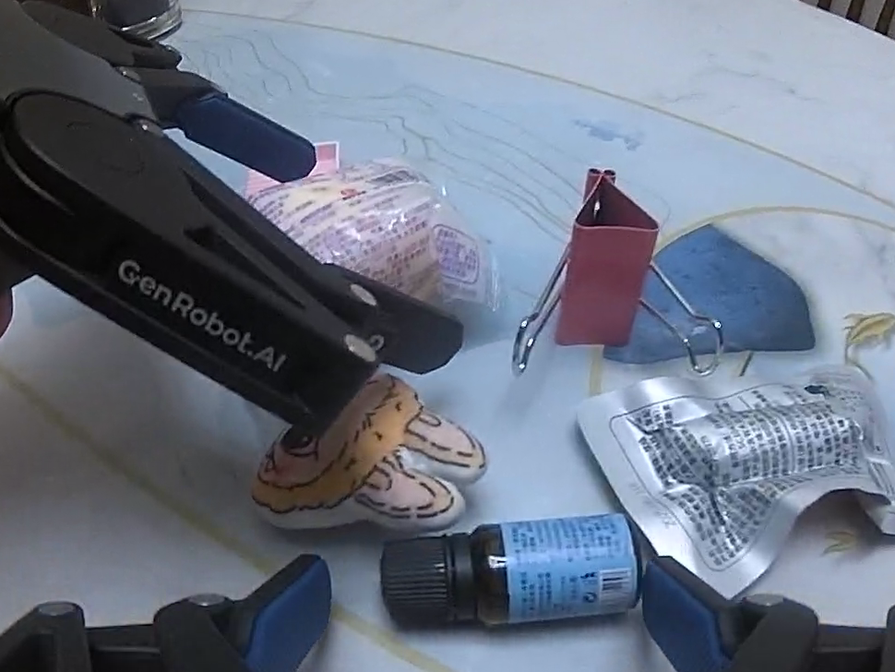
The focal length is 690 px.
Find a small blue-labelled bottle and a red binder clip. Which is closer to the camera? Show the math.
Small blue-labelled bottle: at (533, 570), depth ≈ 15.1 cm
Red binder clip: at (600, 274), depth ≈ 20.1 cm
Compare the depths: 15.1 < 20.1
Closer: small blue-labelled bottle
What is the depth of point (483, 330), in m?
0.229
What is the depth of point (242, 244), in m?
0.119
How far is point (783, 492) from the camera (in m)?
0.171
